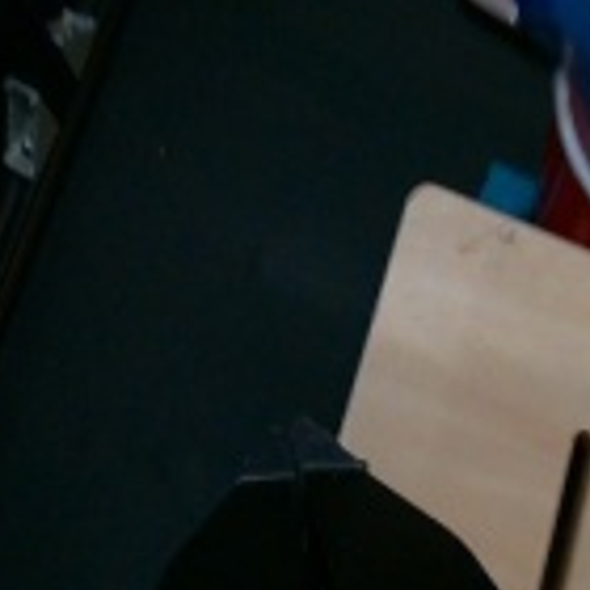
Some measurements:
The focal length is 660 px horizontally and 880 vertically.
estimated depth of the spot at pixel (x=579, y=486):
23 cm
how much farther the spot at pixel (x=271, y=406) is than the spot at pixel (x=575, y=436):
16 cm
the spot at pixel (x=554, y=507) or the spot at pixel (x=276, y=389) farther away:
The spot at pixel (x=276, y=389)
